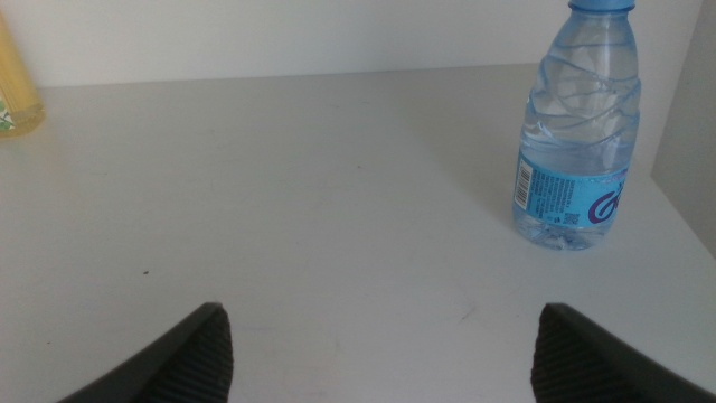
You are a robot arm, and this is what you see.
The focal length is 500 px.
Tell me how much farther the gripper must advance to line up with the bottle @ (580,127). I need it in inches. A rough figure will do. Roughly 7 inches ahead of the tips.
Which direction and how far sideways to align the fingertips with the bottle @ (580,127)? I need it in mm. 117 millimetres right or so.
